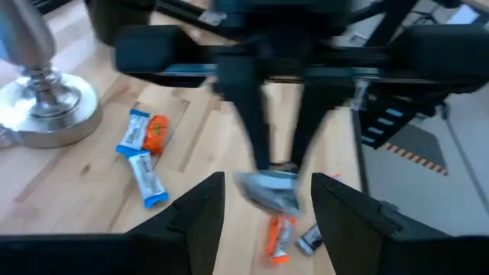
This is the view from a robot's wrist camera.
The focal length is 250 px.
Only counting the approach direction, the orange candy bar at [157, 127] is forward of the fingertip plane by 11.5 inches.
In the photo, the orange candy bar at [157, 127] is found to the left of the gripper.
